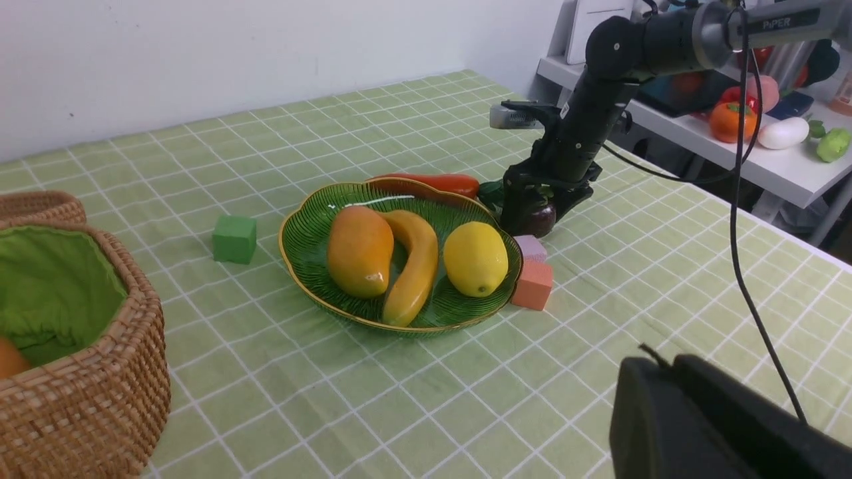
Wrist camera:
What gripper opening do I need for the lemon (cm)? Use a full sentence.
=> From the image, the width of the lemon is estimated at 6.2 cm.
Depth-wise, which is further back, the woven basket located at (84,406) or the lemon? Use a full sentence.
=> Comparing the lemon and the woven basket located at (84,406), the more distant object is the lemon.
